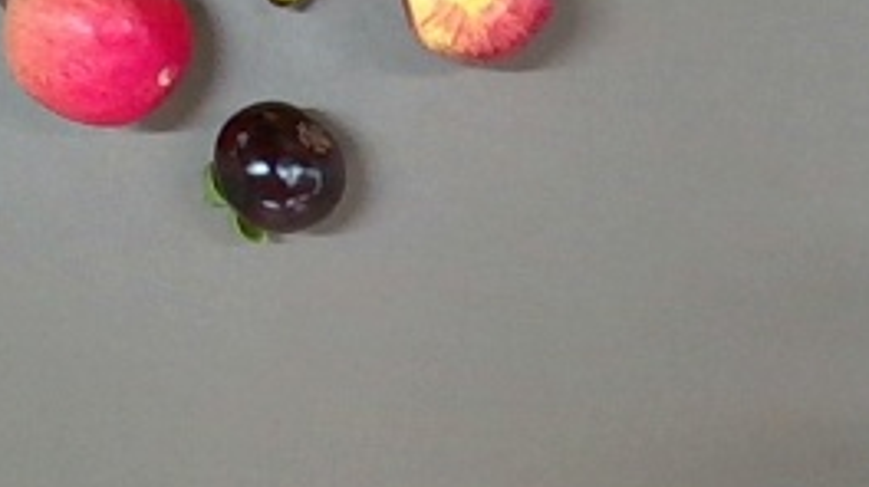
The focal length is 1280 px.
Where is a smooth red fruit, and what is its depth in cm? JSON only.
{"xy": [93, 27], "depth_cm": 54.7}
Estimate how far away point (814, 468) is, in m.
0.640
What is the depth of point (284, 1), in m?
0.590
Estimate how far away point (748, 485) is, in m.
0.643
